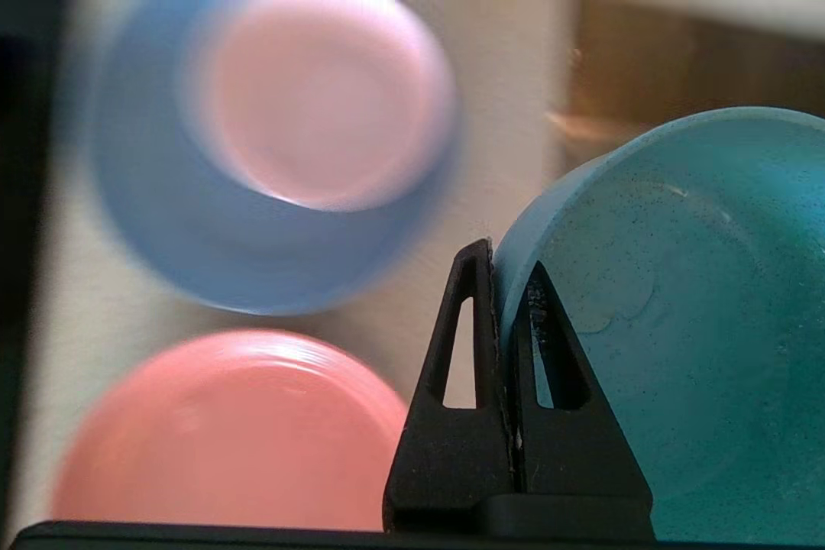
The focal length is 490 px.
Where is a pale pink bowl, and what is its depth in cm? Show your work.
Position in the image: (321, 108)
Edge pixels: (192, 105), (453, 105)
Apparent size = 453 - 192 = 261 px
True size ~ 15.4 cm
Distance from the camera = focal length * true size / apparent size = 490 * 15.4 / 261 = 28.9 cm
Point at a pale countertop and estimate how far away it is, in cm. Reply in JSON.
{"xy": [505, 137], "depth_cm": 30.4}
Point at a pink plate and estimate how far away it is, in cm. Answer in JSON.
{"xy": [237, 436], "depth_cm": 28.1}
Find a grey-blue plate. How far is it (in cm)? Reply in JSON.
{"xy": [177, 237], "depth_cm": 27.5}
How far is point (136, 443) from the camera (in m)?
0.262
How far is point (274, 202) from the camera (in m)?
0.287
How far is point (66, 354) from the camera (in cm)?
27.7
